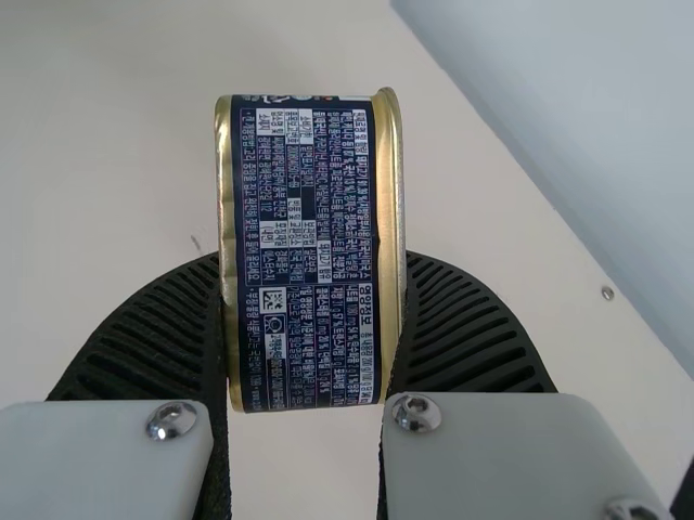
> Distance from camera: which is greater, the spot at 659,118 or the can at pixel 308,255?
the spot at 659,118
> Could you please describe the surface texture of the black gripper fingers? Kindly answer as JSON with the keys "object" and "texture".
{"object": "black gripper fingers", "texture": "ridged, with parallel grooves"}
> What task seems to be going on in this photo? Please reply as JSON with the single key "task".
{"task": "gripping a can between two fingers"}
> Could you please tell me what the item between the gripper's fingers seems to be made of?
It seems to be made of metal.
